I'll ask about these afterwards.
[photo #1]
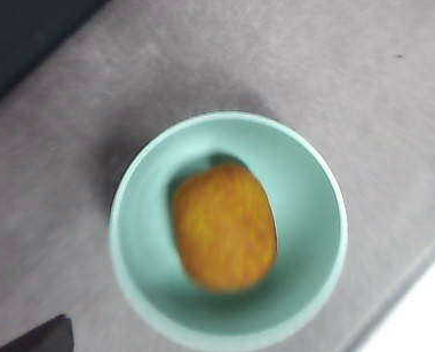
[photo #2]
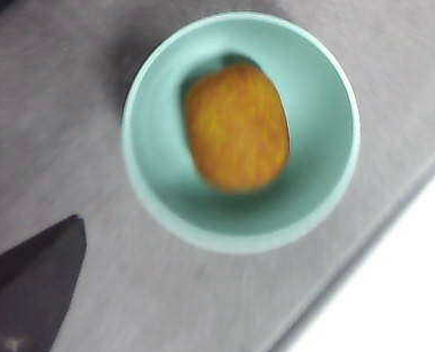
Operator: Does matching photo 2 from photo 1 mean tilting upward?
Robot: no
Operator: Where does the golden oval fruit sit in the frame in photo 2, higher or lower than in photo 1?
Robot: higher
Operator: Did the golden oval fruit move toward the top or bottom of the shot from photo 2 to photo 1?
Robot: bottom
